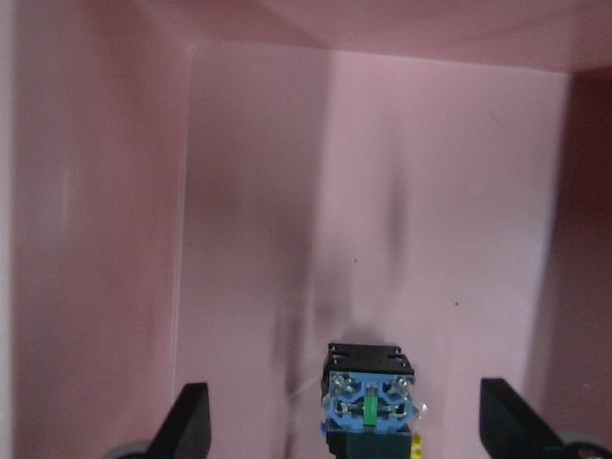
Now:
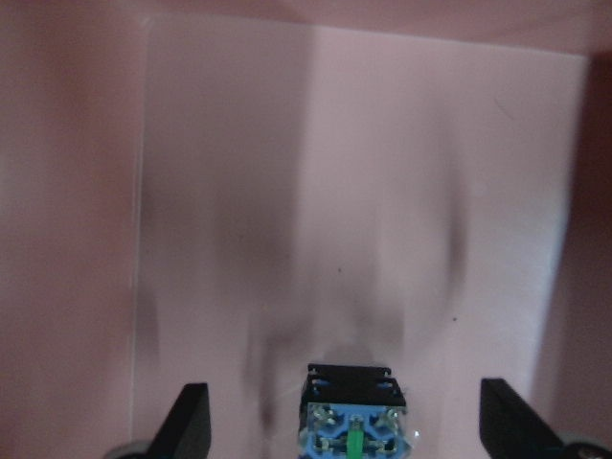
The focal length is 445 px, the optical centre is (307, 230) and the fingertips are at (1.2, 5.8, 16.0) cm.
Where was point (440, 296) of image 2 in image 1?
[443, 283]
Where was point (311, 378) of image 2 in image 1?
[332, 354]
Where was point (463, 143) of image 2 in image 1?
[462, 149]
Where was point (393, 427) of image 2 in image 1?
[403, 394]
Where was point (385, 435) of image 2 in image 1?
[396, 400]
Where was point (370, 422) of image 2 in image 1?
[383, 389]
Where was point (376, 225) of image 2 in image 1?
[386, 221]
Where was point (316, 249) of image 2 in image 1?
[335, 242]
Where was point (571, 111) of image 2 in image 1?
[556, 122]
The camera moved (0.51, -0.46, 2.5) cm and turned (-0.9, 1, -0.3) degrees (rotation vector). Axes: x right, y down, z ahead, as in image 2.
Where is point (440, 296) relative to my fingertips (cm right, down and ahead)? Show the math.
Match in image 1: (443, 283)
Lens distortion: small
Without the rotation = (443, 283) rotated by (0.9, -1, 0.3) degrees = (434, 276)
Parallax in y = 276 − 296 = -20 px
Pixels from centre = 276 − 230 = 46 px
Depth = (focal length × move down − pixels from centre × move ahead) ÷ parallax = (445 × (-0.46) − 46 × 2.5) ÷ (-20) = (-204.7 − 115) ÷ (-20) = -319.7 ÷ (-20) = 16.0 cm
Right of the camera = (x − centre x) × depth ÷ focal length = (440 − 307) × 16.0 ÷ 445 = 4.8 cm
Down from the camera = (y − centre y) × depth ÷ focal length = (296 − 230) × 16.0 ÷ 445 = 2.4 cm
Offset = (right, down, depth) − fingertips = (4.8, 2.4, 16.0) − (1.2, 5.8, 16.0) = (3.6, -3.4, 0.0) cm
Between the fingers? no
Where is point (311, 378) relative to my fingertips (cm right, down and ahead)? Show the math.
Match in image 1: (332, 354)
Lens distortion: small
Without the rotation = (332, 354) rotated by (0.9, -1, 0.3) degrees = (323, 347)
Parallax in y = 347 − 378 = -31 px
Pixels from centre = 347 − 230 = 117 px
Depth = (focal length × move down − pixels from centre × move ahead) ÷ parallax = (445 × (-0.46) − 117 × 2.5) ÷ (-31) = (-204.7 − 292.5) ÷ (-31) = -497.2 ÷ (-31) = 16.0 cm
Right of the camera = (x − centre x) × depth ÷ focal length = (311 − 307) × 16.0 ÷ 445 = 0.1 cm
Down from the camera = (y − centre y) × depth ÷ focal length = (378 − 230) × 16.0 ÷ 445 = 5.3 cm
Offset = (right, down, depth) − fingertips = (0.1, 5.3, 16.0) − (1.2, 5.8, 16.0) = (-1.1, -0.5, 0.0) cm
Between the fingers? yes
